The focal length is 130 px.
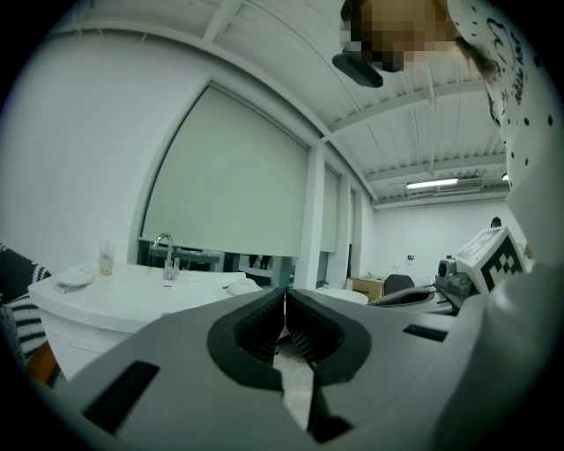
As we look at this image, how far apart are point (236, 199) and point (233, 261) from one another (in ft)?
1.803

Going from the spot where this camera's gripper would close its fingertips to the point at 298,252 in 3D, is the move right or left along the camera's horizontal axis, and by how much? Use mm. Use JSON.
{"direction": "right", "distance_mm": 184}

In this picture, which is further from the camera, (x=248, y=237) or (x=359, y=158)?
(x=359, y=158)

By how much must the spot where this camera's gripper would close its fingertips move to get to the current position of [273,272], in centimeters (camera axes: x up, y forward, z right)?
(-66.7, 177.1, -14.3)

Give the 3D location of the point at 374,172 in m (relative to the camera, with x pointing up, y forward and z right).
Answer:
(1.179, 2.589, 2.085)

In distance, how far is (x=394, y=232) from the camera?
3225 millimetres

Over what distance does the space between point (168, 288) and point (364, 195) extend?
3.822 metres

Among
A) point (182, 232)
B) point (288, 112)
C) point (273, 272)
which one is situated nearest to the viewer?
point (182, 232)

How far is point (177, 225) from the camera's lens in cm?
80.9

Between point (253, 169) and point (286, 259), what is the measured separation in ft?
4.216

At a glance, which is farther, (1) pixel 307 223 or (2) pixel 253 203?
(1) pixel 307 223

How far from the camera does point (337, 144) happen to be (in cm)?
184.0

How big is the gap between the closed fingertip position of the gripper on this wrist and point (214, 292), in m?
0.713

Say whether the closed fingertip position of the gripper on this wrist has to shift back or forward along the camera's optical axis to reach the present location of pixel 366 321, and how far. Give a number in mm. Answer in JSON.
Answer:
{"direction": "back", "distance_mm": 63}

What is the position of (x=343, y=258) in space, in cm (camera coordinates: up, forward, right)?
(-61.4, 218.1, 105.9)

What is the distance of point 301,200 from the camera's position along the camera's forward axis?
169.8cm

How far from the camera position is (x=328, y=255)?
2.388 meters

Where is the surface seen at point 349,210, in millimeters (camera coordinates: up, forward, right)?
(251, 2306, 1229)

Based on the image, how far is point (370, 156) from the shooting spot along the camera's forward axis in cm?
214.3

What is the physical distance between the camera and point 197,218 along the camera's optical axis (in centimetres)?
90.7

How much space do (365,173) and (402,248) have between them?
241.5 cm

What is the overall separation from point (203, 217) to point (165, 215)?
0.277 meters

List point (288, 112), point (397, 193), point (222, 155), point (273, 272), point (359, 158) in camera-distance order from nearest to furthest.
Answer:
1. point (222, 155)
2. point (288, 112)
3. point (273, 272)
4. point (359, 158)
5. point (397, 193)

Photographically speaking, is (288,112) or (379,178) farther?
(379,178)

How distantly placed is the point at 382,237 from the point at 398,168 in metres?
2.066

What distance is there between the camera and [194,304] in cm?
52.6

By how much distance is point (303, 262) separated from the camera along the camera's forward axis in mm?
1569
